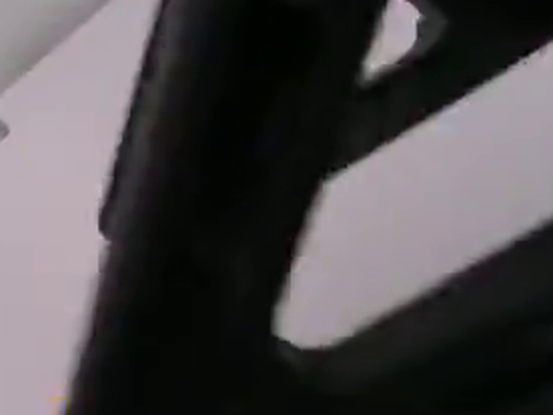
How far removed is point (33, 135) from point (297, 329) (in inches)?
7.70

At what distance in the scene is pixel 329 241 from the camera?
0.319 meters

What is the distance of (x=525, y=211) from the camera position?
308 mm

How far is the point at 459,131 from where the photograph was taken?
0.340 metres

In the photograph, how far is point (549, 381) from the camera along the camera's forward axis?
0.152ft

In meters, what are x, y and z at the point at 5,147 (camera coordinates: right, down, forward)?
(-0.144, -0.032, 0.407)

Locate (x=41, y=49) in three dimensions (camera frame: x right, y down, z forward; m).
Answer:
(-0.144, -0.096, 0.474)

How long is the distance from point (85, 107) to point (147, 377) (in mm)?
384

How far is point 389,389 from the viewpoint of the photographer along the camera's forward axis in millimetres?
46

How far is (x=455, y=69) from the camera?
130 millimetres

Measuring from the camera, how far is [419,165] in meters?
0.333

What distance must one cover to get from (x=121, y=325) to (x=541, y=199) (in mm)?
287

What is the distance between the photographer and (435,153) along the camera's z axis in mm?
335

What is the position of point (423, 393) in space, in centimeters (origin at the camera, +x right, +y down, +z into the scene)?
(0.9, 1.1, 4.6)

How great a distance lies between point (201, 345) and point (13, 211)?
0.352 metres

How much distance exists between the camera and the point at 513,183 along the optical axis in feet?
1.042

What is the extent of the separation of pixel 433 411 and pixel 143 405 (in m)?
0.017
